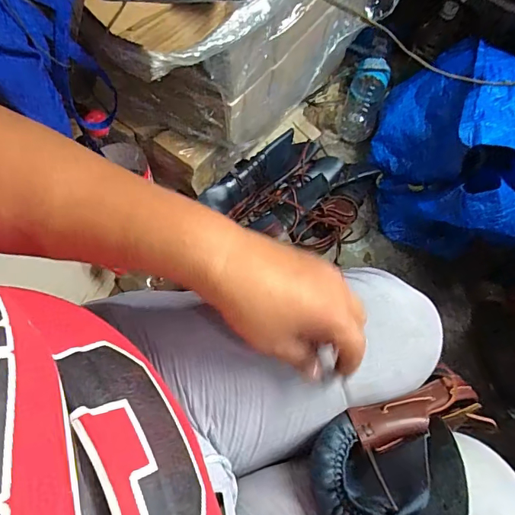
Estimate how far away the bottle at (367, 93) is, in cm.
97.0
